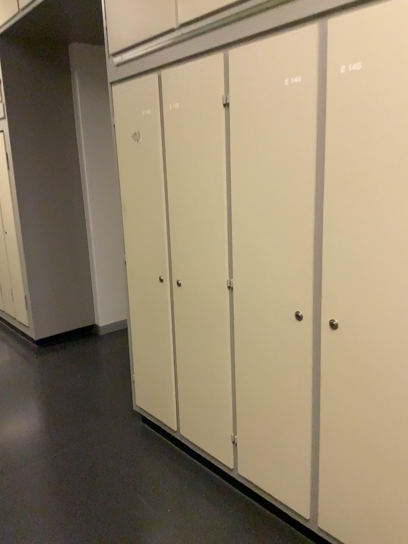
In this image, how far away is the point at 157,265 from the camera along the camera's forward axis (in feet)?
7.15

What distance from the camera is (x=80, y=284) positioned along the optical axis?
4.01 meters

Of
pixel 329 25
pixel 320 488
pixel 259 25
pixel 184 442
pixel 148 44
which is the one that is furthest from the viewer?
pixel 184 442

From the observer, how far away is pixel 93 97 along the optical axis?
12.3 ft

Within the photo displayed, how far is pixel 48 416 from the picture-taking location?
268 cm

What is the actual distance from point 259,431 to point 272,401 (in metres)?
0.17

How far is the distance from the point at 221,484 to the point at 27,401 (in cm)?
144

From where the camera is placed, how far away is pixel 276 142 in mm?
1497

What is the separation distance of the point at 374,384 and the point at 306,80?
3.09 ft

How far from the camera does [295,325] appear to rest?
1575 mm

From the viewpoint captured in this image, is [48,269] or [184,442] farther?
[48,269]

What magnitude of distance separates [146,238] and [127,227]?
0.11m

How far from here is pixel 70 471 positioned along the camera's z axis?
7.17 ft

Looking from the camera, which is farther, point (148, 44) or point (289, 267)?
point (148, 44)

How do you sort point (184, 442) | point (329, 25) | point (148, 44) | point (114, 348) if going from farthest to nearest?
point (114, 348) > point (184, 442) > point (148, 44) > point (329, 25)

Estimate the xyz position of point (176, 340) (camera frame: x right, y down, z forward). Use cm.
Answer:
(-13, 35, 216)

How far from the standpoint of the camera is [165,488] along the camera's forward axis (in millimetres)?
2041

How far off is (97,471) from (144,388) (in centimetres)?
47

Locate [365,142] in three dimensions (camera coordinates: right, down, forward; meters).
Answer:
(0.45, -0.34, 1.25)

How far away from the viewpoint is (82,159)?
12.5 feet

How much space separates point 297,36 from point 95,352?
113 inches

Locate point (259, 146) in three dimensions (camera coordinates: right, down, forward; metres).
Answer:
(0.19, -0.41, 1.55)

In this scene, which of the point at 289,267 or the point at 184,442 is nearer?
the point at 289,267
